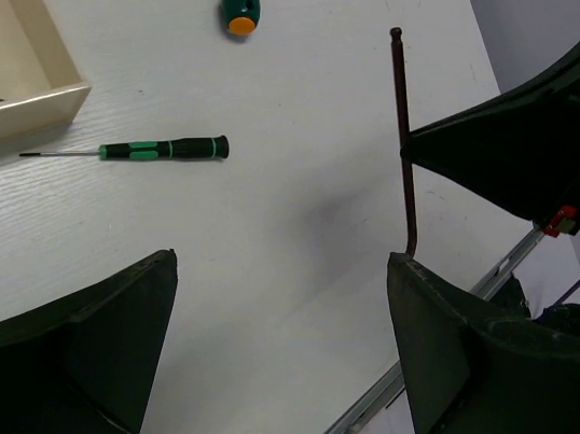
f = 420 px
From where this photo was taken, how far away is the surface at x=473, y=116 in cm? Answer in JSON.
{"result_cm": 22.1}
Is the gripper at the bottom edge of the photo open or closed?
Open
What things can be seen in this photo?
Thin screwdriver, green handle with orange end, dark hex key, beige box, black grippers, metal rail
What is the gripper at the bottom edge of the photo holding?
Nothing
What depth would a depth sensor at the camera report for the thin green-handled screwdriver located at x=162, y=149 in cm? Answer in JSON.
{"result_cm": 32.1}
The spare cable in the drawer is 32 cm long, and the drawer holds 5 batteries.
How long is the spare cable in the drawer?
The spare cable is 32 cm long.
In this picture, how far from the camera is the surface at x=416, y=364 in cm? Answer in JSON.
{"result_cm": 11.2}
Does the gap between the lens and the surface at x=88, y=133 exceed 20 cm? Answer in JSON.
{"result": true}
